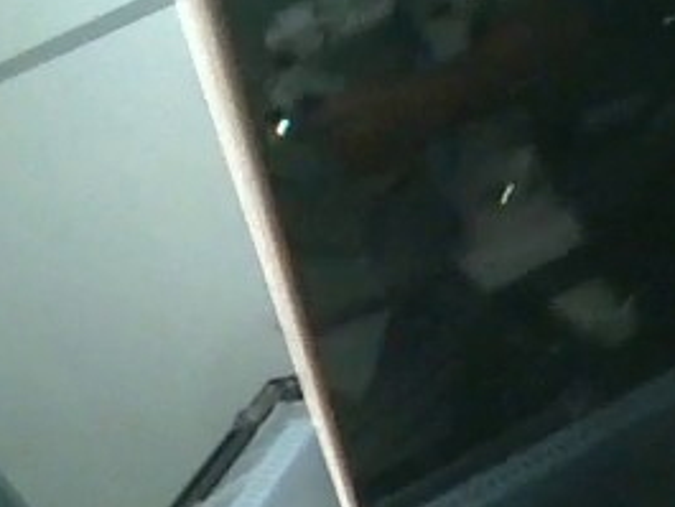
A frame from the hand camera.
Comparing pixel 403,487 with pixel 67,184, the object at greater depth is pixel 67,184.
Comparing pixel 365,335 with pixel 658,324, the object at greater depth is pixel 365,335.
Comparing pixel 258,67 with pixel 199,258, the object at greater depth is pixel 199,258.
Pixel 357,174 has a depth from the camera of 98 millimeters.
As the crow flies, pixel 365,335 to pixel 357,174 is 21 millimeters.
